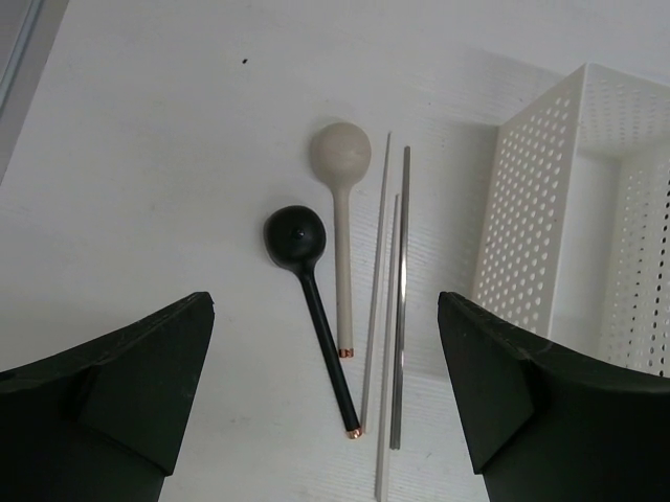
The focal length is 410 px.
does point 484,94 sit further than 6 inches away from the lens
yep

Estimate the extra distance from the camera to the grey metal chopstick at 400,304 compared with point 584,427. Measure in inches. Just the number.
10.0

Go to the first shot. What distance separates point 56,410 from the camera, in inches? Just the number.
2.7

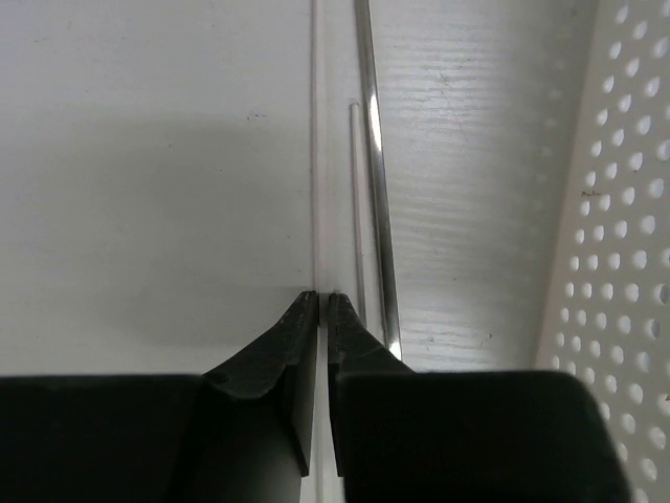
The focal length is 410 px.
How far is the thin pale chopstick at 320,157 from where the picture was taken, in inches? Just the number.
5.4

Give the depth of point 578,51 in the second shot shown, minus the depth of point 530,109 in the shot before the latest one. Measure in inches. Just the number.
-6.7

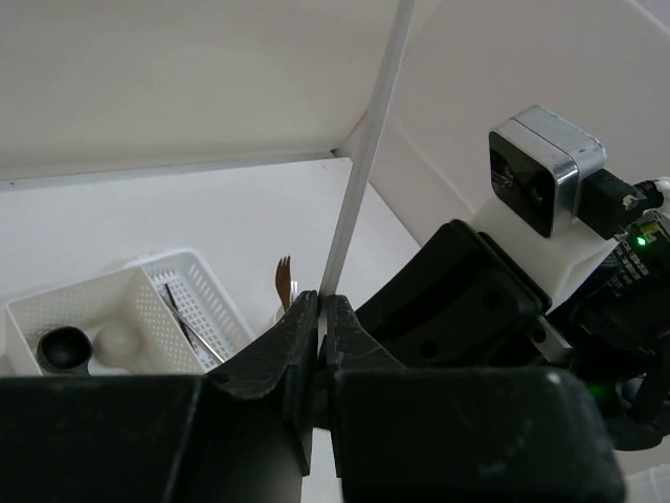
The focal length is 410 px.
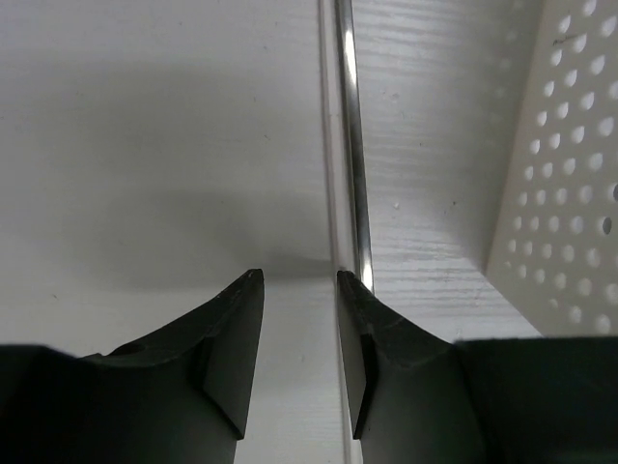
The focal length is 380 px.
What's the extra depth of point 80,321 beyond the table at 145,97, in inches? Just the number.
1.2

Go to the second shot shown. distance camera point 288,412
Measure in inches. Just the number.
2.6

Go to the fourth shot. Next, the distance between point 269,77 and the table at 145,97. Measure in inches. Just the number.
1.7

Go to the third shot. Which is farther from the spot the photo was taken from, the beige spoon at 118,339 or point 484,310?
beige spoon at 118,339

